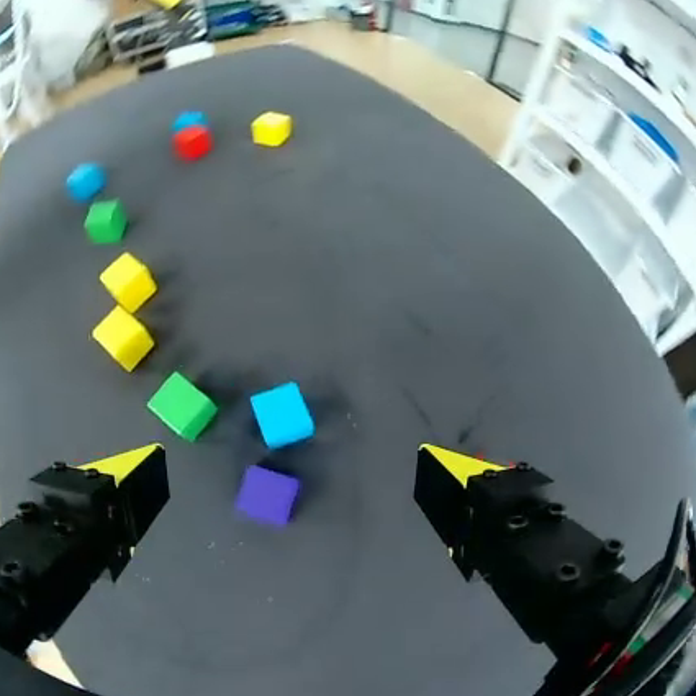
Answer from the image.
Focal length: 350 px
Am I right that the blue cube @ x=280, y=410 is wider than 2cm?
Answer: yes
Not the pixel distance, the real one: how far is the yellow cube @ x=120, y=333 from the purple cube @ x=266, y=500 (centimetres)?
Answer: It comes to 14.8cm.
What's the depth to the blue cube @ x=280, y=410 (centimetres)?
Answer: The blue cube @ x=280, y=410 sits about 20.2cm away.
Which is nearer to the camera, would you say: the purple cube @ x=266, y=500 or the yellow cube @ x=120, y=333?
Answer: Going with the purple cube.
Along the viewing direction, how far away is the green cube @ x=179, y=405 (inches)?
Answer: Roughly 7.9in.
